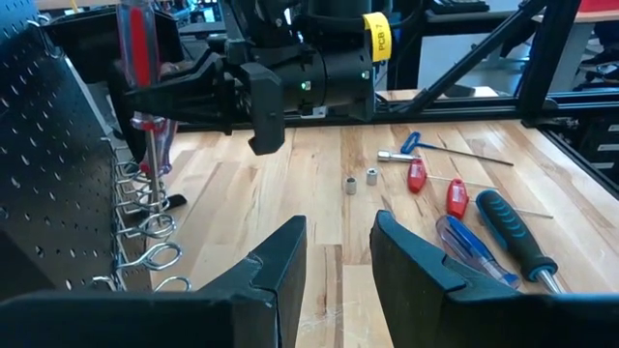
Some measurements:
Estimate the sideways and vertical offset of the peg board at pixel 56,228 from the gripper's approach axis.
15 centimeters left, 3 centimeters down

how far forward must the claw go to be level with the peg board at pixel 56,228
approx. 5 centimeters

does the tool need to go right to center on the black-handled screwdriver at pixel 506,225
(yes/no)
yes

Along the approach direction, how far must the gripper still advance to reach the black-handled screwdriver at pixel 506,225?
approx. 21 centimeters

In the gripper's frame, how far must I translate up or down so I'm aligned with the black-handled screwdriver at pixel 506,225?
11 centimeters down

